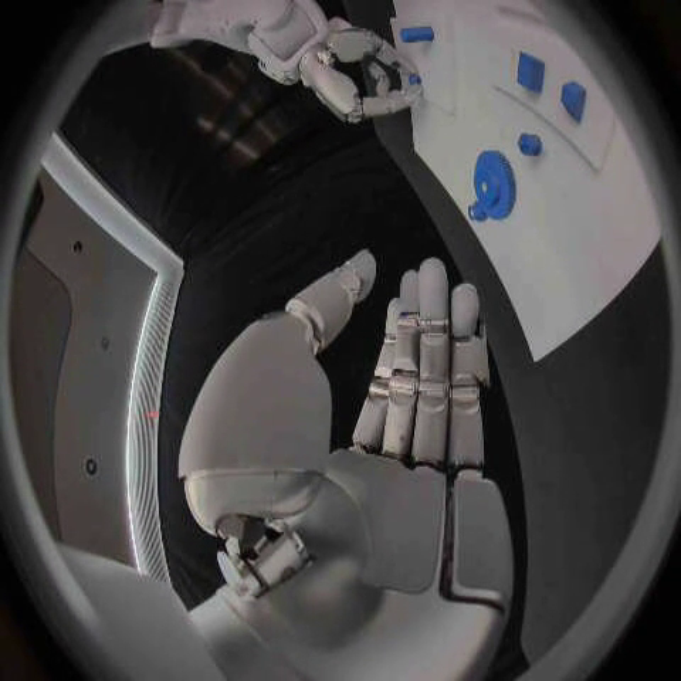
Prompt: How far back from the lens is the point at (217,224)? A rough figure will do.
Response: 124 cm, roughly.

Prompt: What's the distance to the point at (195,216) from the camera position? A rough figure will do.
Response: Estimated at 104 cm.

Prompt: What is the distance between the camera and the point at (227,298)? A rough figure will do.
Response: That's 103 cm.

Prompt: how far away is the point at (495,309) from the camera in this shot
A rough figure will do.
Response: Close to 24 cm.

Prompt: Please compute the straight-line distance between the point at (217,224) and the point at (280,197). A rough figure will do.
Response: approx 59 cm

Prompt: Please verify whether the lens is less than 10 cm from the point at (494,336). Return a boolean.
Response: False

